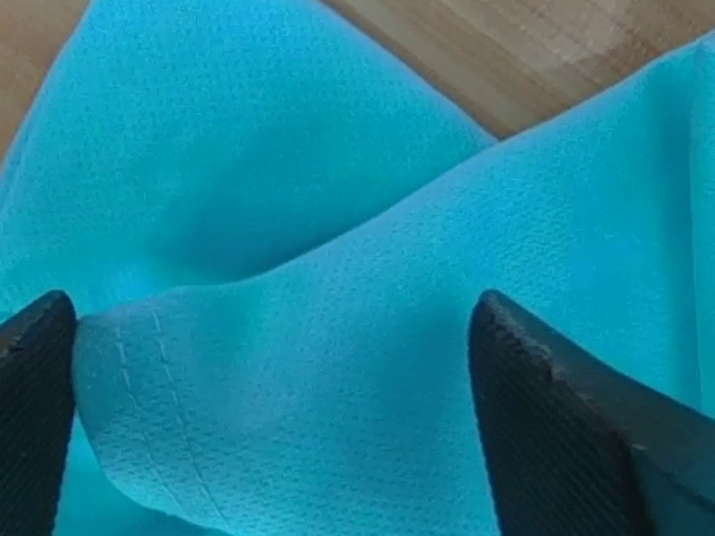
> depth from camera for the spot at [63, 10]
7.1 in.
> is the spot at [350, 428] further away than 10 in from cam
No.
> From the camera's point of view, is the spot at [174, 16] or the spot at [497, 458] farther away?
The spot at [174, 16].
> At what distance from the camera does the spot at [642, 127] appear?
6.1 in.
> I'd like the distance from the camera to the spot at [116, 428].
5.6 in.
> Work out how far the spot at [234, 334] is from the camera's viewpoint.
5.8 in.
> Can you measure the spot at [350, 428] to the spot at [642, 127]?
2.5 in.
